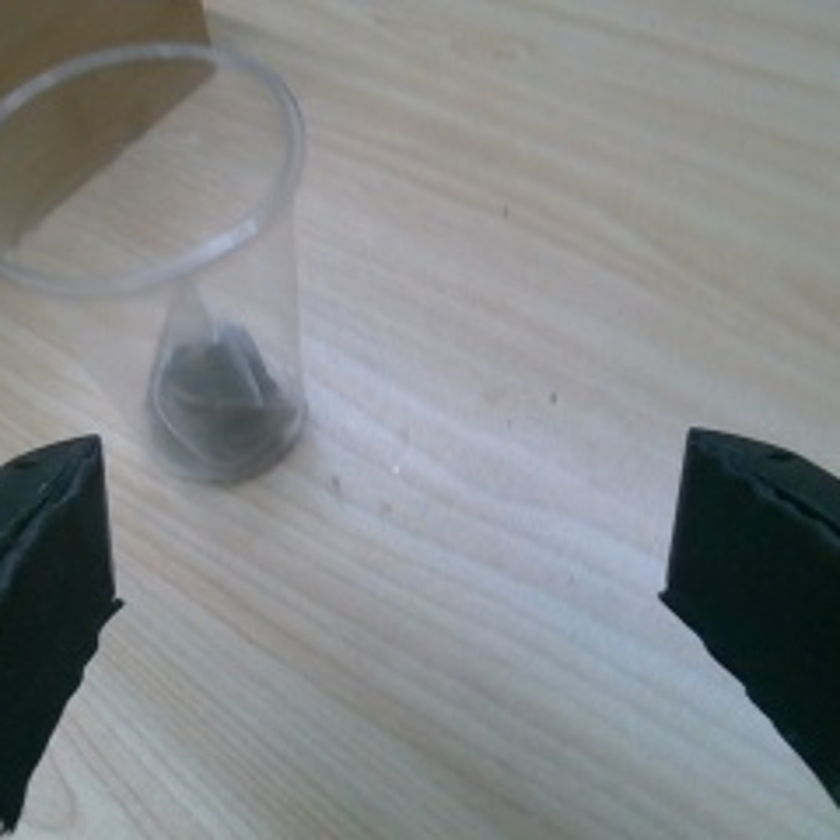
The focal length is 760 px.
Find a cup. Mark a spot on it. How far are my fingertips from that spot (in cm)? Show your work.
Where the fingertips would meet: pixel (387, 478), depth ~ 11.2 cm
Cup: pixel (131, 166), depth ~ 18.3 cm
Ahead = object depth - fingertip depth = 18.3 - 11.2 = 7.1 cm
Right of the fingertips ~ -5.6 cm
Down from the fingertips ~ -7.0 cm
Straight-line distance = sqrt(ahead**2 + right**2 + down**2) = sqrt(7.1**2 + (-5.6)**2 + (-7.0)**2) = 11.4 cm
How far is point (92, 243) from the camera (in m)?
0.18
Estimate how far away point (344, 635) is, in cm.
18.9
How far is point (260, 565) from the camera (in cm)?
20.0
